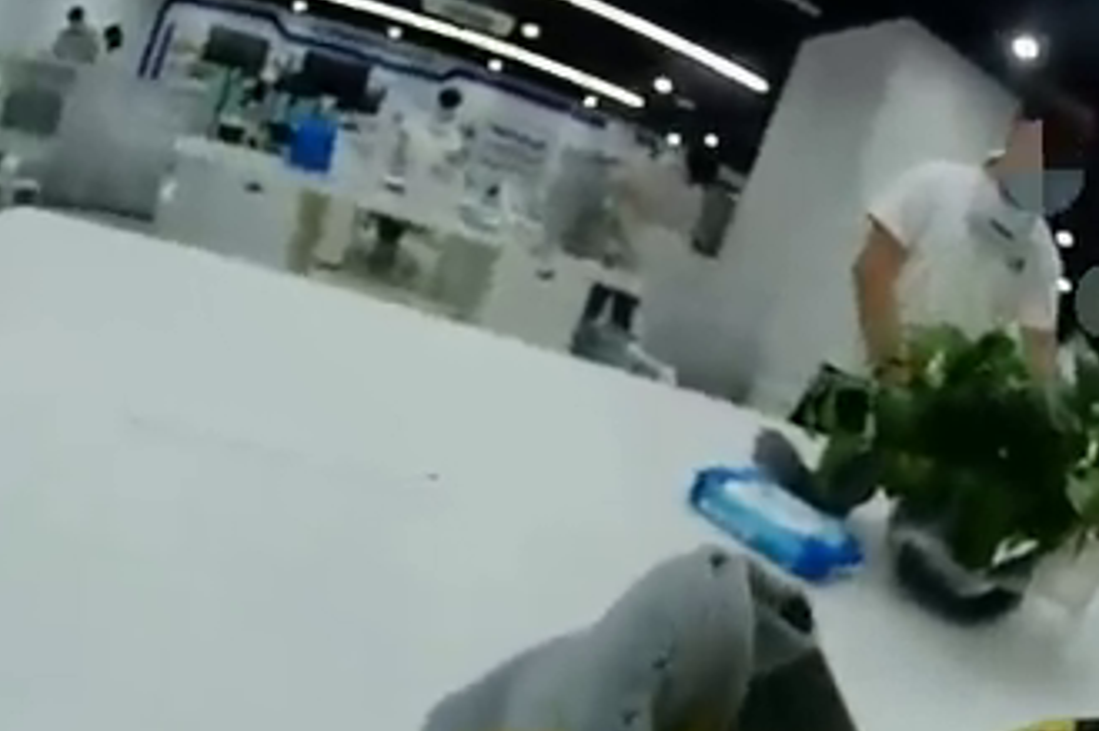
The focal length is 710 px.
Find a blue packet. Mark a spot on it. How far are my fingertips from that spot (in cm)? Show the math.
Where the fingertips would meet: at (585, 723), depth ~ 12.4 cm
Blue packet: at (796, 539), depth ~ 64.1 cm
Forward = object depth - fingertip depth = 64.1 - 12.4 = 51.7 cm
Right of the fingertips ~ 18.6 cm
Down from the fingertips ~ 3.3 cm
Distance = sqrt(forward**2 + right**2 + down**2) = sqrt(51.7**2 + 18.6**2 + 3.3**2) = 55.0 cm
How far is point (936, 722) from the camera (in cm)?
46.1
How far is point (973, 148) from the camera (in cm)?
326.6
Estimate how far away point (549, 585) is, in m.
0.46
